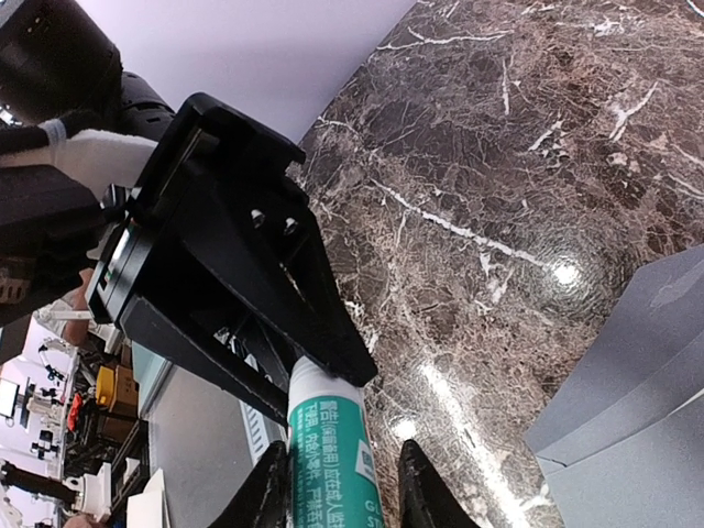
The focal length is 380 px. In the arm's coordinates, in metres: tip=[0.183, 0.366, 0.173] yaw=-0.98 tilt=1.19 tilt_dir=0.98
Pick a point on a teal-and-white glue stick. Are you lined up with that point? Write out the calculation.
Teal-and-white glue stick: at (336, 490)
Spot straight below the gripper: (343, 456)
Offset right in the picture ≈ 0.011 m
Offset up in the picture ≈ -0.009 m
Picture right, in the arm's axes = (cos(yaw), sin(yaw)) = (cos(-0.98), sin(-0.98)) = (0.557, -0.830)
Picture up, in the arm's axes = (-sin(yaw), cos(yaw)) = (0.830, 0.557)
Move = offset right × picture right + offset up × picture up = 0.011 × (0.557, -0.830) + (-0.009) × (0.830, 0.557) = (-0.001, -0.014) m
New position = tip + move = (0.183, 0.366) + (-0.001, -0.014) = (0.182, 0.352) m
Distance to move = √((-0.001)² + (-0.014)²) = 0.014 m
Lined up (within 0.02 m)? 0.014 < 0.02, so yes
